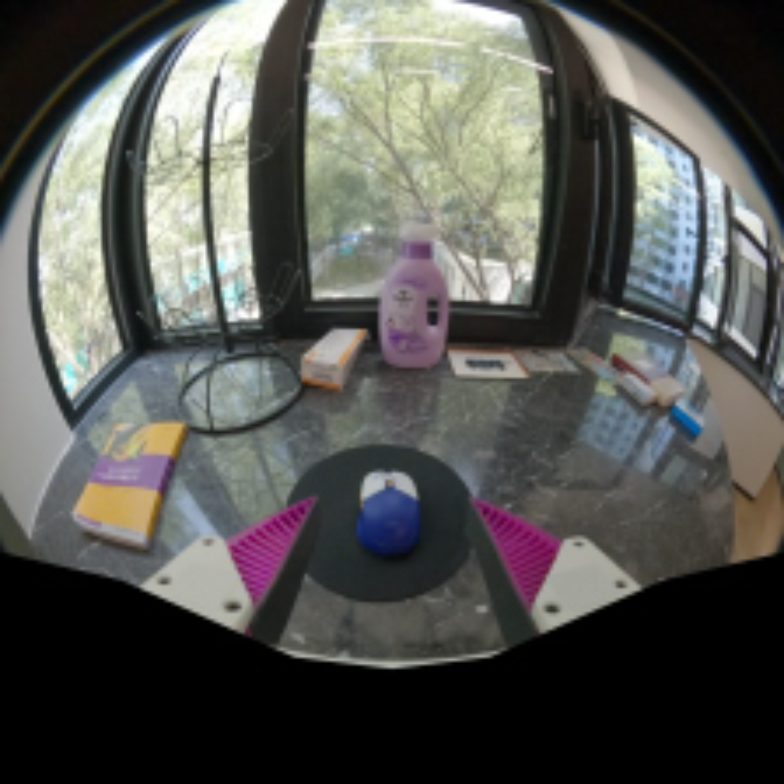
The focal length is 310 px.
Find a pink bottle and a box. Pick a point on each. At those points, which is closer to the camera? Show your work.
Pink bottle: pixel (407, 337), depth ≈ 55.8 cm
Box: pixel (330, 362), depth ≈ 50.6 cm
Depths: 50.6 < 55.8
Answer: box
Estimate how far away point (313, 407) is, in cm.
48.8
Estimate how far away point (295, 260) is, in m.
0.57
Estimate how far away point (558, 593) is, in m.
0.07
